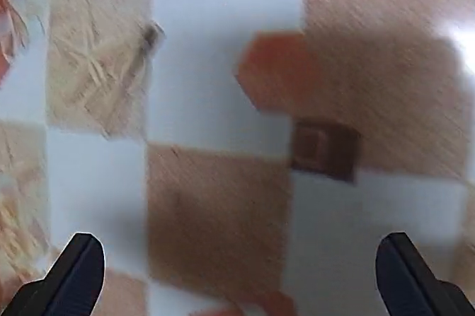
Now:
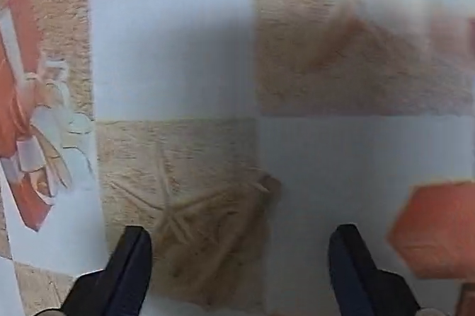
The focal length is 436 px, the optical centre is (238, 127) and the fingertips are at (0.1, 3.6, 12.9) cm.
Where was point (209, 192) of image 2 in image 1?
[117, 41]
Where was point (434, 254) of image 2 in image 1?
[271, 92]
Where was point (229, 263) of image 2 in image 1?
[124, 98]
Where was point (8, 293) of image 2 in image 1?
out of view
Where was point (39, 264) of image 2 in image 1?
out of view
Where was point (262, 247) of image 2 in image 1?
[147, 83]
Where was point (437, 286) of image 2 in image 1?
[275, 121]
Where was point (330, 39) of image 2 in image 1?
out of view
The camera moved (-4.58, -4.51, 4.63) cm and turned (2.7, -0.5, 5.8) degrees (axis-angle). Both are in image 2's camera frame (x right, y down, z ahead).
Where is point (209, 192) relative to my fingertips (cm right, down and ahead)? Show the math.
In image 1: (117, 41)
Lens distortion: small
Without the rotation = (117, 41) rotated by (-2.7, 0.5, -5.8) degrees = (115, 75)
Disparity in y = 75 - 192 = -117 px
Pixels from centre = 75 - 127 = -52 px
Depth = (focal length · move down - pixels from centre · move ahead) / disparity = (436 · (-4.51) - (-52) · 4.63) / (-117) = (-1966.36 - (-240.76)) / (-117) = -1725.6 / (-117) = 14.7 cm
Right of the camera = (x - centre x) · depth / focal length = (209 - 238) · 14.7 / 436 = -1.0 cm
Down from the camera = (y - centre y) · depth / focal length = (192 - 127) · 14.7 / 436 = 2.2 cm
Offset = (right, down, depth) - fingertips = (-1.0, 2.2, 14.7) - (0.1, 3.6, 12.9) = (-1.1, -1.4, 1.8) cm
Would closing now pinch that exact spot? no
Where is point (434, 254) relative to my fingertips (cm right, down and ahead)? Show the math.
In image 1: (271, 92)
Lens distortion: too large to triangulate
Depth ≈ 11.6 cm
Right of the camera ≈ 5.8 cm
Down from the camera ≈ 3.8 cm
Offset = (right, down, depth) - fingertips = (5.8, 3.8, 11.6) - (0.1, 3.6, 12.9) = (5.7, 0.2, -1.3) cm
Would closing now pinch that exact spot? no
